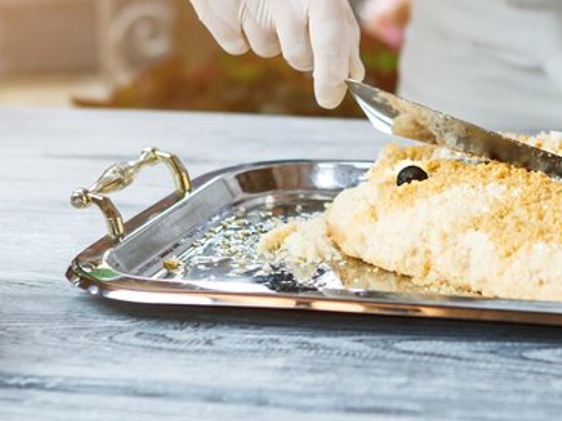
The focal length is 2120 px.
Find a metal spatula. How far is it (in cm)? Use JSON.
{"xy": [467, 137], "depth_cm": 134.1}
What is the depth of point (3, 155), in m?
1.55
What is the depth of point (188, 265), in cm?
126.0
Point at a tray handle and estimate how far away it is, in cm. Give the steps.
Pixel: (122, 182)
Endpoints: (77, 208), (178, 160)
Size in pixels = √((178 − 77)² + (208 − 160)²) = 112 px
Actual size ≈ 6.9 cm
Depth = focal length × actual size ÷ size in pixels = 2120 × 6.9 ÷ 112 = 130.6 cm
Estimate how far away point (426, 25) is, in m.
1.87
